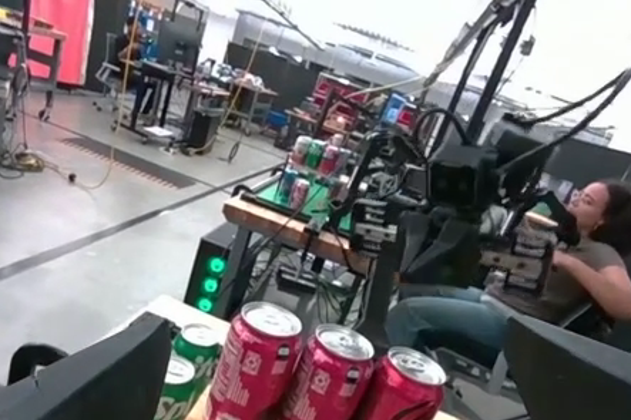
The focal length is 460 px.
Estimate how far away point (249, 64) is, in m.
5.415
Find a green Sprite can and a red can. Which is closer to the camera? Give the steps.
Green Sprite can: at (197, 342), depth ≈ 62.8 cm
Red can: at (259, 355), depth ≈ 38.5 cm
Comparison: 38.5 < 62.8
Answer: red can
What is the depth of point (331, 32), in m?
5.163
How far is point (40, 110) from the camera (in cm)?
515.7
